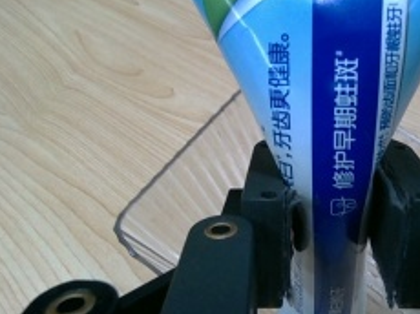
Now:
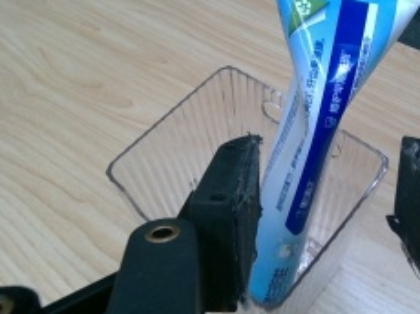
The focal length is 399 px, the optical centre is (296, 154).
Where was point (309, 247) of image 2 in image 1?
hidden
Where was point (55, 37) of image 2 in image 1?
[92, 17]
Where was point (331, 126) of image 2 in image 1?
moved
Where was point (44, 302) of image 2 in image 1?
out of view
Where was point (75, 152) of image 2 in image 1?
[113, 156]
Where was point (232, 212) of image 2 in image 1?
on the gripper
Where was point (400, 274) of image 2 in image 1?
out of view
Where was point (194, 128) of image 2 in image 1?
[234, 149]
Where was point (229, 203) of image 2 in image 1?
on the gripper
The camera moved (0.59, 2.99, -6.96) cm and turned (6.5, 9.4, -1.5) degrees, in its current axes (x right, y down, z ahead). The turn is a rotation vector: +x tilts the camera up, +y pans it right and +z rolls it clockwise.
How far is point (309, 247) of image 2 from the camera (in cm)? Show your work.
In image 1: hidden, so can't triangulate
Depth ≈ 28.3 cm
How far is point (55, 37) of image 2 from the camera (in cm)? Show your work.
In image 1: (92, 17)
Lens distortion: small
With the camera's turn undone = (92, 17) rotated by (-6.5, -9.4, 1.5) degrees = (14, 48)
Shift in x = 14 − 55 = -41 px
Pixels from centre = 14 − 296 = -282 px
Depth = (focal length × move right − pixels from centre × move ahead) / shift = (399 × 0.59 − (-282) × (-6.96)) / (-41) = (235.41 − 1962.72) / (-41) = -1727.31 / (-41) = 42.1 cm
